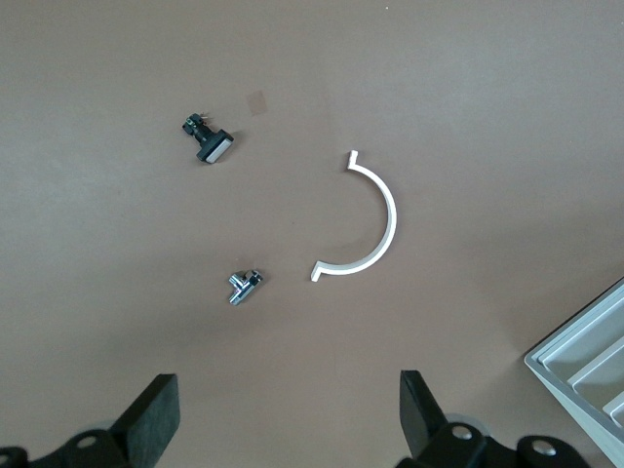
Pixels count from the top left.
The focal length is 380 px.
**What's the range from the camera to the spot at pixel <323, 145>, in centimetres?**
Approximately 53.1 centimetres.

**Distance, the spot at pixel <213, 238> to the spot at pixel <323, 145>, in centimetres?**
Approximately 20.8 centimetres.

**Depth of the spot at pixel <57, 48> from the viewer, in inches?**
Approximately 19.7 inches.

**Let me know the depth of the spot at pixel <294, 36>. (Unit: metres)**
Approximately 0.504 metres.

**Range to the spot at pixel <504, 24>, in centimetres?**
Approximately 50.6 centimetres.

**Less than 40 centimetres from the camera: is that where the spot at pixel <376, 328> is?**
No.

